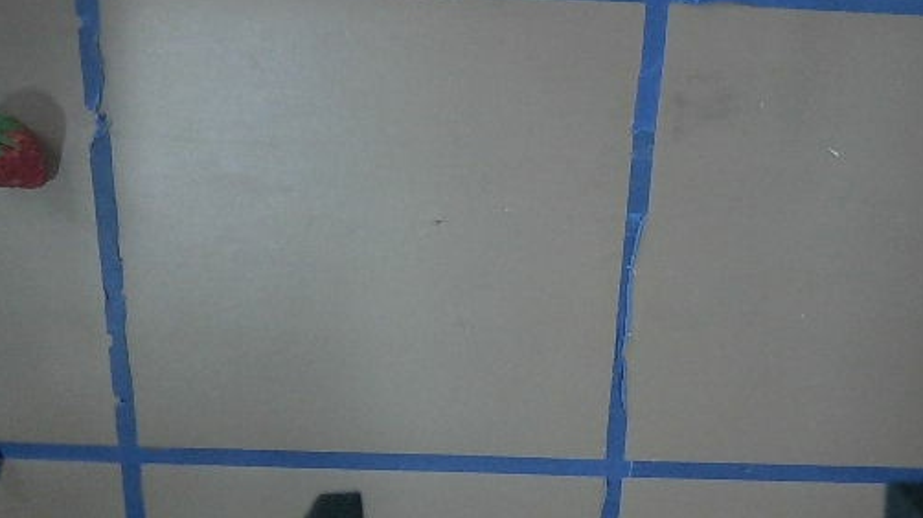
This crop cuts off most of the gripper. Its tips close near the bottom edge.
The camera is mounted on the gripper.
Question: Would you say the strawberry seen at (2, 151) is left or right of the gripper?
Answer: For the strawberry seen at (2, 151), it's left.

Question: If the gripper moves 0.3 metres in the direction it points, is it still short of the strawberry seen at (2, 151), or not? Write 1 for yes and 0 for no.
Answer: 0

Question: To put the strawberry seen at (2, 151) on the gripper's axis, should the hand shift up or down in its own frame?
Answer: Move up.

